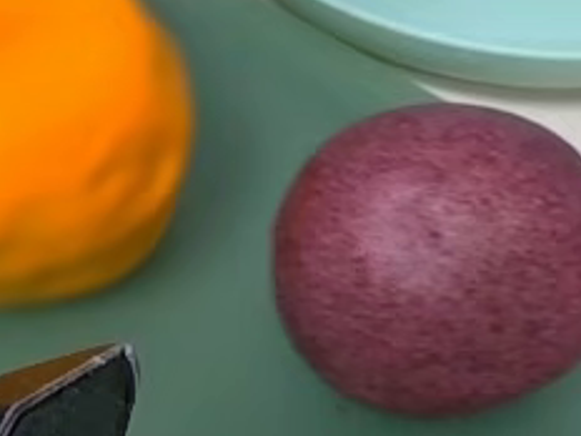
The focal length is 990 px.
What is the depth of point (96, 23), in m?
0.18
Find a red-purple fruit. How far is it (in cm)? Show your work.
Location: (442, 231)
Opposite edges: (433, 417), (448, 107)
Span in the image = sqrt((448 - 433)^2 + (417 - 107)^2) = 310 px
Actual span ≈ 5.6 cm
Distance = focal length * actual span / span in the image = 990 * 5.6 / 310 = 17.9 cm
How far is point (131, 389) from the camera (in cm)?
9.9
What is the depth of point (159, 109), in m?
0.19
